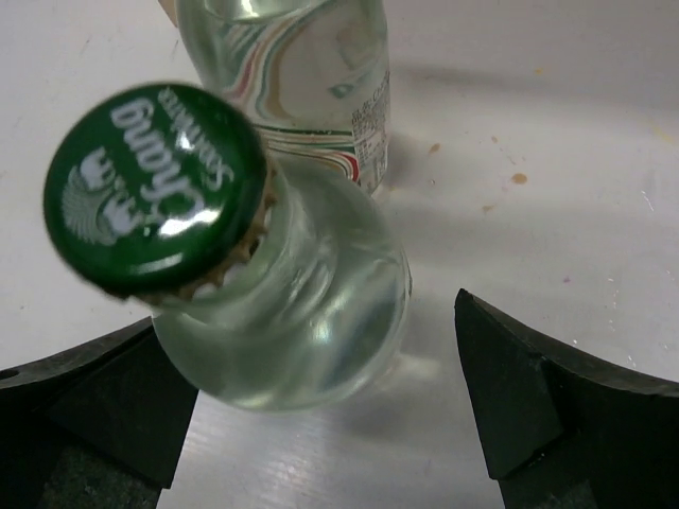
What's the z-distance of pixel (462, 36) from the camera?
A. 24.1 cm B. 12.1 cm C. 17.1 cm D. 8.6 cm
-> A.
Which one is closer to the lens, pixel (403, 428) or pixel (465, 100), in this image?
A. pixel (403, 428) B. pixel (465, 100)
-> A.
depth from camera for pixel (566, 472)
A. 3.4 cm B. 7.4 cm
-> B.
